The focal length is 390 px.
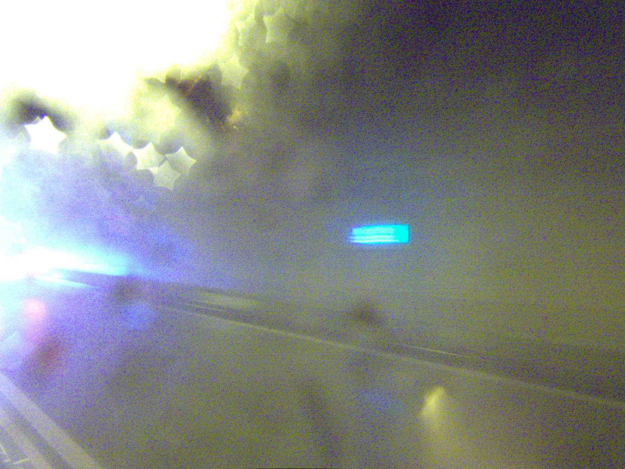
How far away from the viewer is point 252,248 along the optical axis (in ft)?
29.7

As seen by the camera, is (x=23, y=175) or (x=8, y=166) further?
(x=23, y=175)

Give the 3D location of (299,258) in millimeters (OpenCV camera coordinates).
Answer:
(-271, 474, 8070)

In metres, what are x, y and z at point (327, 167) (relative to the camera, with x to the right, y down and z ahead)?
(0.29, -1.26, 7.59)

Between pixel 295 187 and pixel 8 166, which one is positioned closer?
pixel 295 187

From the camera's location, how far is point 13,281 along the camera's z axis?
8.28 meters

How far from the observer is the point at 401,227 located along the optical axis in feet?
21.8

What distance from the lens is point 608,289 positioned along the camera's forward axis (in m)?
4.84

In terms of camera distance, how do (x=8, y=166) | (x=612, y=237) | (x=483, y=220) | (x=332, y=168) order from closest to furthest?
(x=612, y=237) → (x=483, y=220) → (x=332, y=168) → (x=8, y=166)

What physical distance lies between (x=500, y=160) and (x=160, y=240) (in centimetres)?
966

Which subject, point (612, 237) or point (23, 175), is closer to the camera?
point (612, 237)

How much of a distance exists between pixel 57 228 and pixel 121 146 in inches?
357

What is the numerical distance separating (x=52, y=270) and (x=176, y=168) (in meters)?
4.02

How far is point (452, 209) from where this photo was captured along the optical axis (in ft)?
20.0

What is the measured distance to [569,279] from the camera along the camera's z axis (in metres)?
5.09

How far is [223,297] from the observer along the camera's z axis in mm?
9524

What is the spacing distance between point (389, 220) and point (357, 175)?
1056 mm

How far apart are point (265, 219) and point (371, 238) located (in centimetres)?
284

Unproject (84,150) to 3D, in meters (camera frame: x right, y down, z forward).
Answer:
(-8.44, -3.01, 14.11)

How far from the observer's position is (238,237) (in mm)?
9416

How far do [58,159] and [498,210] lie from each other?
17.0m

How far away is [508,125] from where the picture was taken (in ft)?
18.1

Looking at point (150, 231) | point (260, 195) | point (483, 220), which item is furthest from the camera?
point (150, 231)
